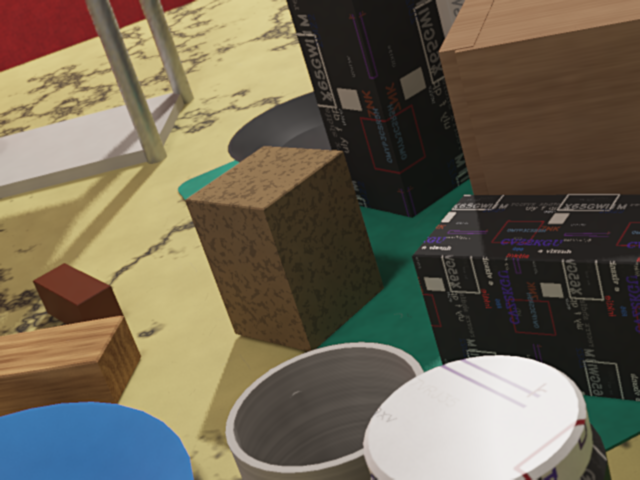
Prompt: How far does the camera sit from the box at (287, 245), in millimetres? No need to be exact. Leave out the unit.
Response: 601

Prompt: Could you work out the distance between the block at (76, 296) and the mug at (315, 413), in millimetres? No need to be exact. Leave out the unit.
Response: 308

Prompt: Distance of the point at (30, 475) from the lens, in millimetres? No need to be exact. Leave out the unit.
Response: 586

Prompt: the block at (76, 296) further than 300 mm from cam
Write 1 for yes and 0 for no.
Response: 1

